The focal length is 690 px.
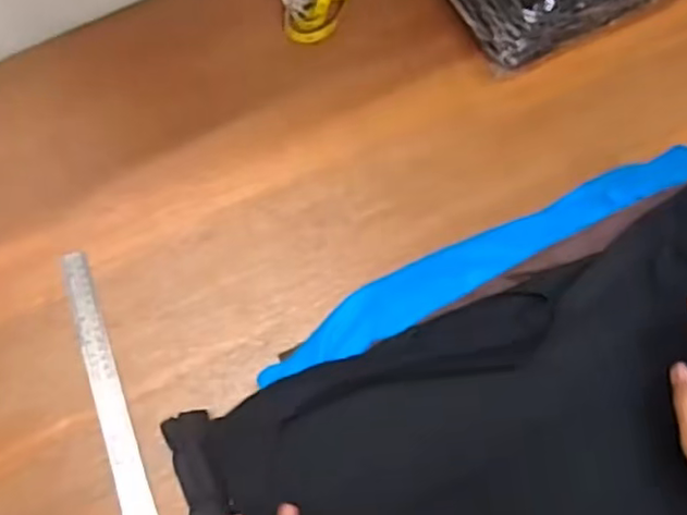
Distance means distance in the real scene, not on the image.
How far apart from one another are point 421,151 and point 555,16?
0.621 ft

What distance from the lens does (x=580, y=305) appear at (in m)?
0.62

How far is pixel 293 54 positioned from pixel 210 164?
0.17 m

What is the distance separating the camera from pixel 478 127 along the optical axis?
30.96 inches

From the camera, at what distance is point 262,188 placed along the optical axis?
29.94 inches

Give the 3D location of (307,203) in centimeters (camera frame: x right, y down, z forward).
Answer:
(-4.0, -5.8, 75.6)

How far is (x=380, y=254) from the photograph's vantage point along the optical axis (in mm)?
745

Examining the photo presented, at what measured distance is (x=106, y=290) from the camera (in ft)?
2.36

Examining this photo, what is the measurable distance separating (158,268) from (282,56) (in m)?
0.29

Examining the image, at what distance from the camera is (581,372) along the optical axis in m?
0.61

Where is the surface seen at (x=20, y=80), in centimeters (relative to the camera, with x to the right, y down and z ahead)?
(-36.0, -19.6, 76.6)

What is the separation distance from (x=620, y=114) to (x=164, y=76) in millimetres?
511

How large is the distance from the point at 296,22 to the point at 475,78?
0.22m

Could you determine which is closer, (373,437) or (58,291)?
(373,437)

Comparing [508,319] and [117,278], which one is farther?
[117,278]

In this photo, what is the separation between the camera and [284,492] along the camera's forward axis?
0.54m

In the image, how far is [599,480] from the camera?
58.8cm

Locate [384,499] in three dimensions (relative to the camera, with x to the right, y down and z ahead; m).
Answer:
(0.033, 0.193, 0.541)

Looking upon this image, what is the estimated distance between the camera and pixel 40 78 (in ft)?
2.51

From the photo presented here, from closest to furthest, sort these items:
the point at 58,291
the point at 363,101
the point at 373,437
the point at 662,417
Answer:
the point at 373,437 → the point at 662,417 → the point at 58,291 → the point at 363,101

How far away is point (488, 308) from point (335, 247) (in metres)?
0.20

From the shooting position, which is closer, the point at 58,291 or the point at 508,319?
the point at 508,319

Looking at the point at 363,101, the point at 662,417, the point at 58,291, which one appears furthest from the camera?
the point at 363,101
